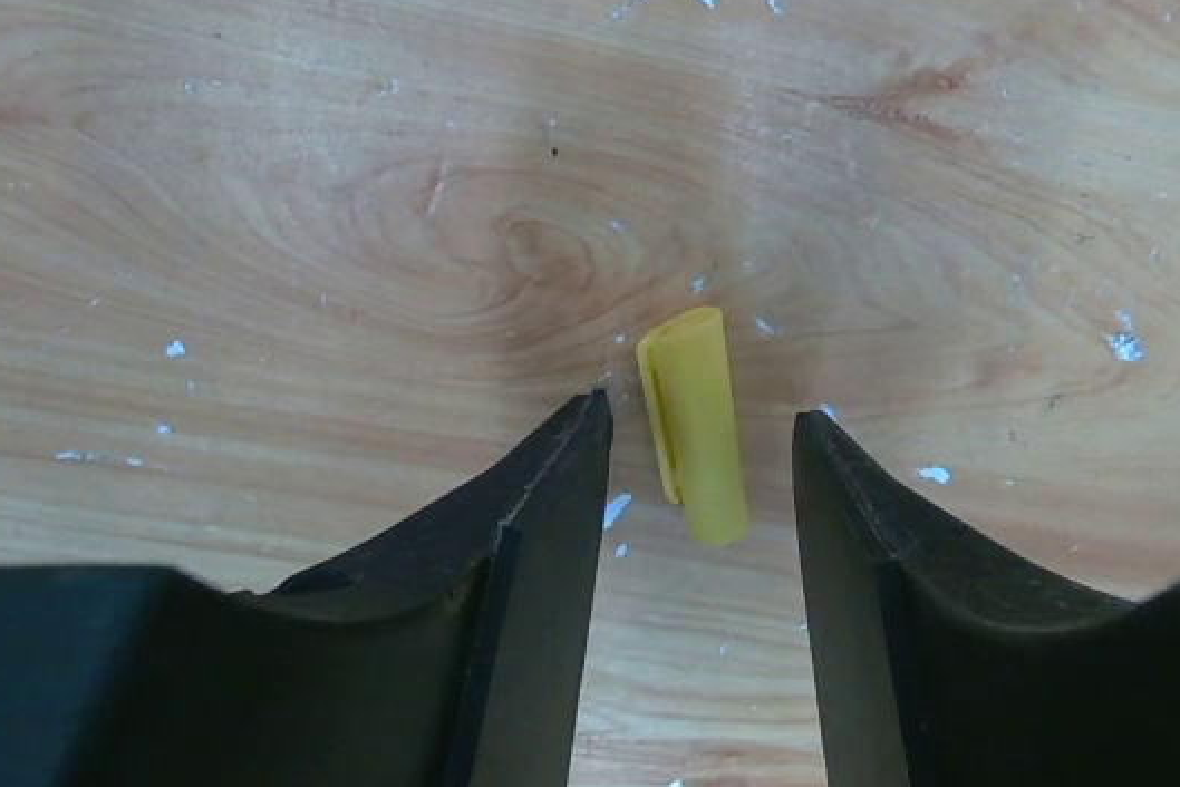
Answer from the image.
Can I get the width of the yellow pen cap at [681, 353] (millimetres)? A rough figure will do.

14

Find the distance between the yellow pen cap at [681, 353] and the camera. Give it in millimetres. A rough figure will do.

145

